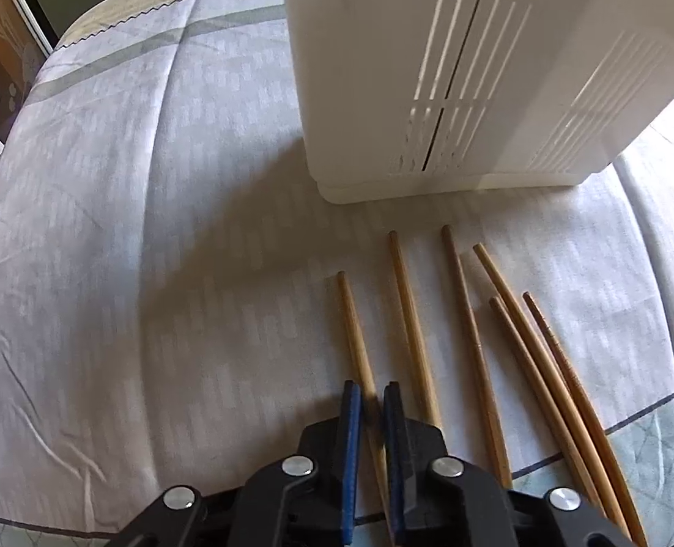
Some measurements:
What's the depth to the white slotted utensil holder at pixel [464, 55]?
7.9 cm.
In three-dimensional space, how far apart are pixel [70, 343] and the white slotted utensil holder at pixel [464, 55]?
17.9 cm.
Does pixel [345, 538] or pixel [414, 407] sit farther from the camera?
Pixel [414, 407].
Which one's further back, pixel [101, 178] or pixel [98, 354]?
Pixel [101, 178].
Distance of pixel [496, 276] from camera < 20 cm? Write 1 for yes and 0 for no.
1
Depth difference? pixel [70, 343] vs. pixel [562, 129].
2.6 cm.
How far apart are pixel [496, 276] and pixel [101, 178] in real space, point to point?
19.2 cm.
